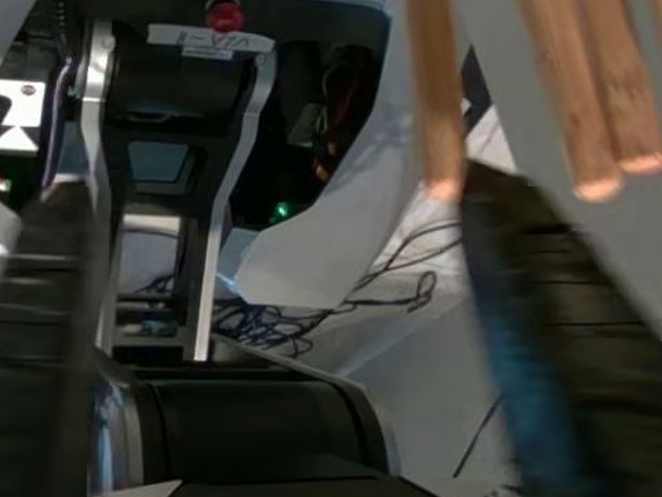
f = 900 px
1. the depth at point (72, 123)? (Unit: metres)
0.806 m.
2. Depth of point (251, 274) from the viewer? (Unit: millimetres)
1031 mm.
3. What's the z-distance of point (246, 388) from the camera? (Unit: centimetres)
56.9 cm.
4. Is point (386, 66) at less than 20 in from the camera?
No.
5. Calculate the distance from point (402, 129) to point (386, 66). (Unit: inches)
3.4 in.
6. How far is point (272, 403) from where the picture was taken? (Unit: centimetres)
56.1 cm.
